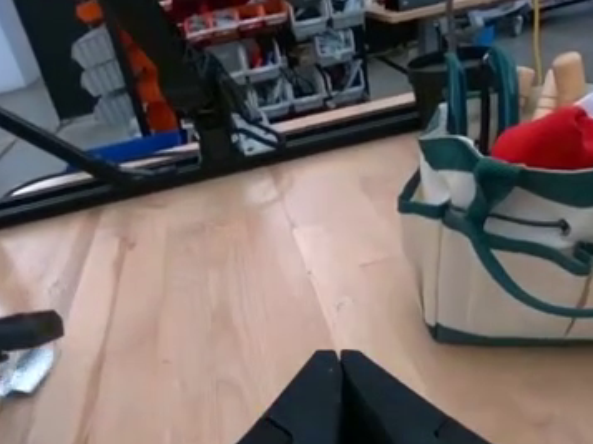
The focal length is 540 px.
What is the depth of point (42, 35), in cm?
371.0
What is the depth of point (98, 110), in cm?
284.5
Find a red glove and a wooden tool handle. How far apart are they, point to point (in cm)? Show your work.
Red glove: pixel (565, 142), depth ~ 28.0 cm
Wooden tool handle: pixel (547, 90), depth ~ 34.4 cm
Difference in the image plane ~ 5.4 cm
Depth difference = 34.4 - 28.0 = 6.4 cm
Distance = sqrt(difference in the image plane**2 + depth difference**2) = sqrt(5.4**2 + 6.4**2) = 8.4 cm
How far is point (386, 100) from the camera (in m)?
0.912
